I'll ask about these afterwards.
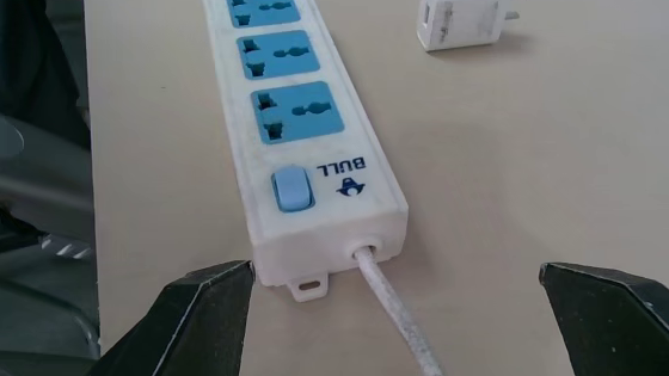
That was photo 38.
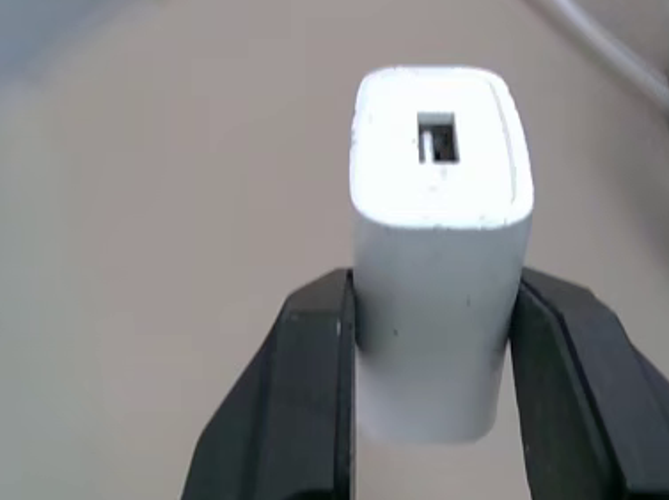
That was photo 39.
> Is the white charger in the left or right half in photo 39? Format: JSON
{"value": "right"}
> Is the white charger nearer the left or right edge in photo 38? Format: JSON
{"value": "right"}
